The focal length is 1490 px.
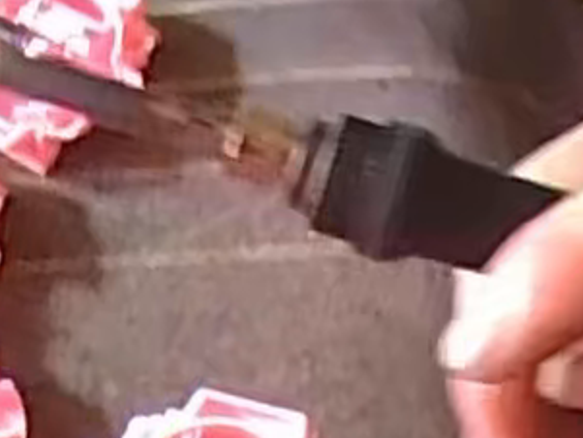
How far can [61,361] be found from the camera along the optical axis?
0.330 meters

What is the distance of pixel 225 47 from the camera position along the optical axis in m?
0.375

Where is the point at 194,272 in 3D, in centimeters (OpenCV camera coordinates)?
(-2.2, 1.2, 33.6)

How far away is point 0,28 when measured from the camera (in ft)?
1.200

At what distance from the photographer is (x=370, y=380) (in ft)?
1.043

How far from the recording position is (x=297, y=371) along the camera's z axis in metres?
0.321

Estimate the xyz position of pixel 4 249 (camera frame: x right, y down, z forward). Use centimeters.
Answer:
(-6.6, 0.7, 34.1)

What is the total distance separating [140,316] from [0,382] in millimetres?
36

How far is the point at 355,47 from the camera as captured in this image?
0.365 meters

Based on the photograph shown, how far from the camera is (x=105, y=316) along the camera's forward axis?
0.334m

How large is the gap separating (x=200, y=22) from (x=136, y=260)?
72 mm

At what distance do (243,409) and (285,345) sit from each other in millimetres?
25

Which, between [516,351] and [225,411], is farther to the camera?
[225,411]

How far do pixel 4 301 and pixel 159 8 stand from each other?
0.091 meters

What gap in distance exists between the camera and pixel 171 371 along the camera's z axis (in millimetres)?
324

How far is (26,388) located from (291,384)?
0.059 meters

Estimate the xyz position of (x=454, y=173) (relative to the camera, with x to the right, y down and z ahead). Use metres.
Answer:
(0.027, -0.007, 0.246)

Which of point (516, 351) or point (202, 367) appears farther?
point (202, 367)

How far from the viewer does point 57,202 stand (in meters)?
0.349

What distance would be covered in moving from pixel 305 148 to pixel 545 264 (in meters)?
0.046
